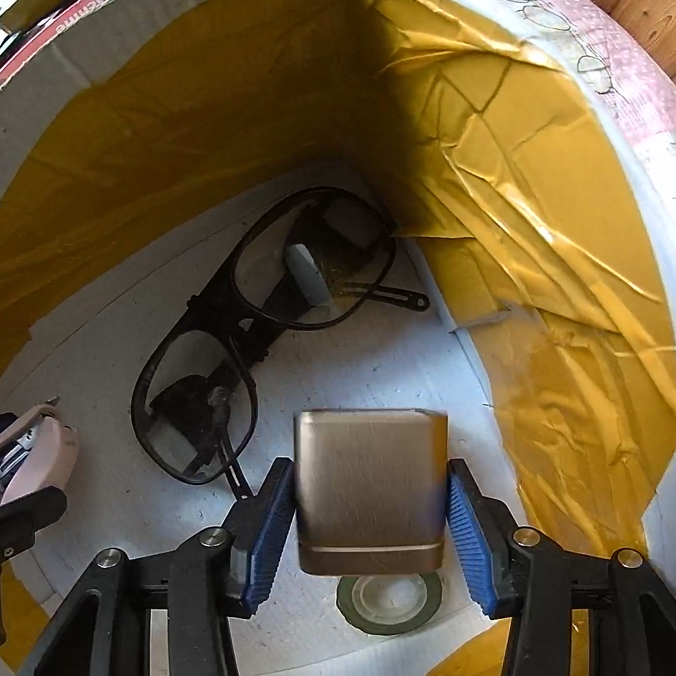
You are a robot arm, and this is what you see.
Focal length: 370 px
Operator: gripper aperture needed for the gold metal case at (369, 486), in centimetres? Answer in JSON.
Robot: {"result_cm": 4.6}
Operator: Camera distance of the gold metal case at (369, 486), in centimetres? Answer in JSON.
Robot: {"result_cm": 10.5}
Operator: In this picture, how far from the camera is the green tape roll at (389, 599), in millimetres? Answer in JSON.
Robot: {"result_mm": 145}
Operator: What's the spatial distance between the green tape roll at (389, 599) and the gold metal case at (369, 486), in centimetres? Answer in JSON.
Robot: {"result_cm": 8.1}
